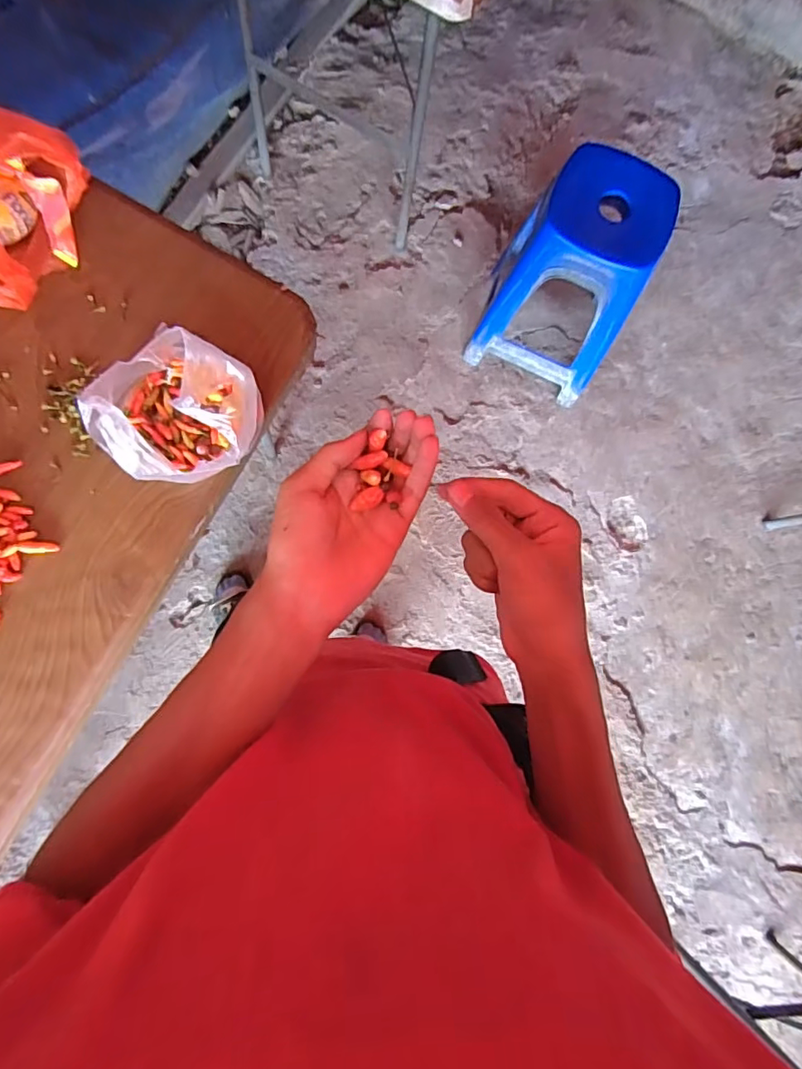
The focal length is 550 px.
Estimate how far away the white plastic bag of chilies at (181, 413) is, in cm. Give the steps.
Opposite edges: (115, 464), (245, 365)
Physical size ~ 17.9 cm
Apparent size = sqrt((245 - 115)**2 + (464 - 365)**2) = 163 px
Distance from the camera = focal length * physical size / apparent size = 550 * 17.9 / 163 = 60.4 cm
